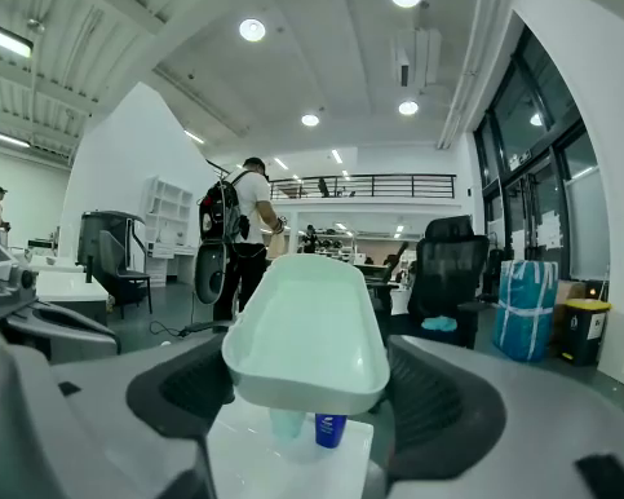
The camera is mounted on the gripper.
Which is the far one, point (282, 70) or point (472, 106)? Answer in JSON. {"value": "point (282, 70)"}
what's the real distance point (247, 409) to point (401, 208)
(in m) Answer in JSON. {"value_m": 5.34}
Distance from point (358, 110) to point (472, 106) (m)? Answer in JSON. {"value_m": 2.94}
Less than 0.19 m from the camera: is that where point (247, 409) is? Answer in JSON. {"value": false}
